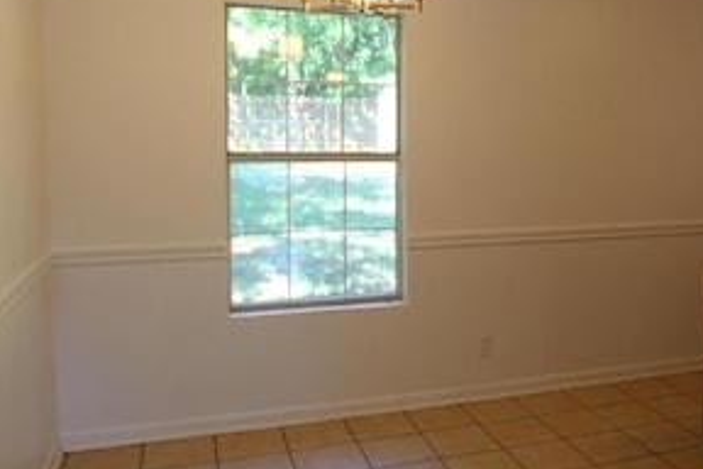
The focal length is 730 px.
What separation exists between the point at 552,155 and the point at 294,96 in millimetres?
1443

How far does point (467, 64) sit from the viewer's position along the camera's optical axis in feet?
12.3

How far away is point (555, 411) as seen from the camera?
3801 mm

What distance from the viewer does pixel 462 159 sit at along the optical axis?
3842mm

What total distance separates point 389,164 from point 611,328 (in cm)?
166

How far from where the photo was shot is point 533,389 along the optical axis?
160 inches

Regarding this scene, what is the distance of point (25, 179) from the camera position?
9.90ft

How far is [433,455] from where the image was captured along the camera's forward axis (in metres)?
3.38

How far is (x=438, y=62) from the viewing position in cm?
372

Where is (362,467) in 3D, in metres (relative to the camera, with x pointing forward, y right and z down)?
(3.31, 0.08, 1.00)

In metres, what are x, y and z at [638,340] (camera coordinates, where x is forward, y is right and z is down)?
(4.23, 1.74, 0.65)

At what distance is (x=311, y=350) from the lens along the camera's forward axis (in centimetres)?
381

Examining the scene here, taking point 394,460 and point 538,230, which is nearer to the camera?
point 394,460

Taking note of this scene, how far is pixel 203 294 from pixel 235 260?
0.22 meters

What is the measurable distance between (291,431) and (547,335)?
1.46 metres

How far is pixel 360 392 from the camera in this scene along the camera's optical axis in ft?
12.8

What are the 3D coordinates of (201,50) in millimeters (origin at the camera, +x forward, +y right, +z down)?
(3512, -662, -859)

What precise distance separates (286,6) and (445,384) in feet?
6.93

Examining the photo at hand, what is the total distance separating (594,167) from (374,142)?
129 cm
